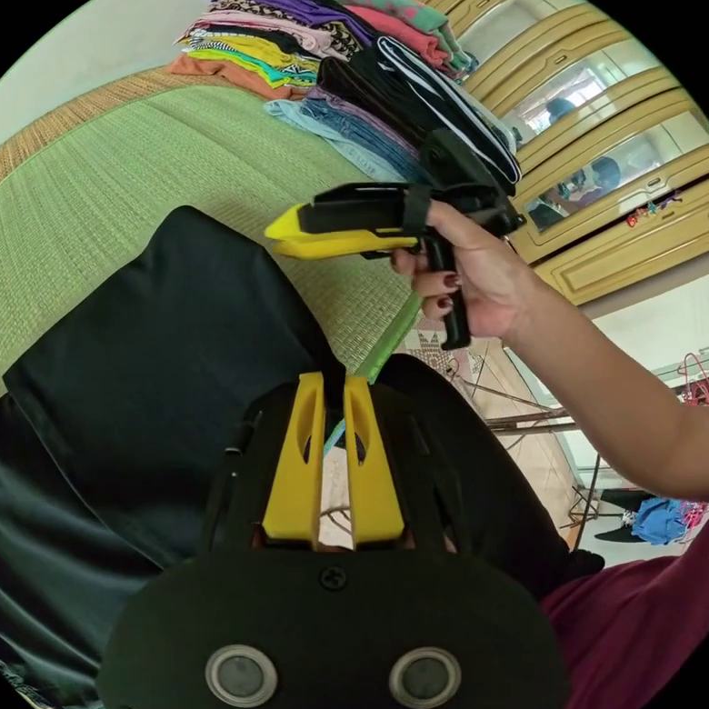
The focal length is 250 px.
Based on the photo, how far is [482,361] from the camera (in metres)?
2.228

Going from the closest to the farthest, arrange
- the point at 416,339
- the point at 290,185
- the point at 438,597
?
the point at 438,597 → the point at 290,185 → the point at 416,339

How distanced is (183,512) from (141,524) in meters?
0.065

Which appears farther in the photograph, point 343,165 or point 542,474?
point 542,474

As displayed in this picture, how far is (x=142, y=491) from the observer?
0.736 feet

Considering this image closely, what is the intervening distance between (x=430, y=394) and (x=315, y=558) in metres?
0.388

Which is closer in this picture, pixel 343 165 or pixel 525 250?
pixel 343 165

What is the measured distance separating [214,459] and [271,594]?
1.017 ft

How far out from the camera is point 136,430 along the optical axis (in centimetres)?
24.6

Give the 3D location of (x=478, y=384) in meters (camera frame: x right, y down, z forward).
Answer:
(1.083, 0.240, 2.079)

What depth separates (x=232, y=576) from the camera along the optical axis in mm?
39

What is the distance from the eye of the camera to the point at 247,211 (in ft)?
1.455

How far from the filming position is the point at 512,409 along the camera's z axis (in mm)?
2335

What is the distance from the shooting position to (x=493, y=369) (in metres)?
2.317

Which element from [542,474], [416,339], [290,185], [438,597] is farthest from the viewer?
[542,474]

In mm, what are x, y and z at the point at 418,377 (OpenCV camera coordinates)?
(110, 38, 430)

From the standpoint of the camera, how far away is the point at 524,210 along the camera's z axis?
63.27 inches

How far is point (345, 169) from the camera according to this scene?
630mm

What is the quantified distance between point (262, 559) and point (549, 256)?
100.85 inches

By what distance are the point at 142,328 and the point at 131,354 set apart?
0.128 feet

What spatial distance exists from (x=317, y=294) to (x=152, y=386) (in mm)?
305

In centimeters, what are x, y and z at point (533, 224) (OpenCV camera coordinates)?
(142.0, -106.1, 163.4)

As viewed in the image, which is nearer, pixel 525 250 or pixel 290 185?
pixel 290 185
